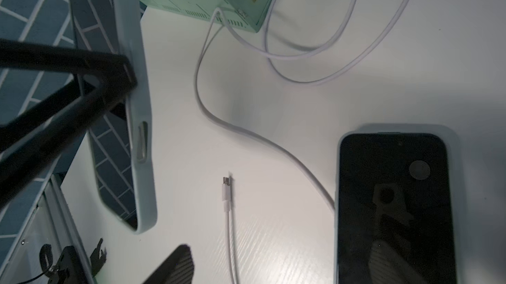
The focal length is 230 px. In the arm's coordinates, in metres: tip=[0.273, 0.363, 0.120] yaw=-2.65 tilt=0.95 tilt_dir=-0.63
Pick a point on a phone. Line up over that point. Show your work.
Phone: at (395, 262)
Spot straight below the gripper: (341, 234)
Error right in the image ≈ 0.044 m
Error up in the image ≈ 0.000 m
Image right, in the arm's axes = (cos(yaw), sin(yaw)) = (cos(-2.65), sin(-2.65)) = (-0.882, -0.472)
Image up, in the arm's axes = (-sin(yaw), cos(yaw)) = (0.472, -0.882)
Move = error right × image right + error up × image up = 0.044 × (-0.882, -0.472) + 0.000 × (0.472, -0.882) = (-0.039, -0.021) m
New position = tip + move = (0.273, 0.363) + (-0.039, -0.021) = (0.234, 0.342) m
Length of the move = √((-0.039)² + (-0.021)²) = 0.044 m
Lined up before moving (within 0.02 m)? 0.044 ≥ 0.02, so no
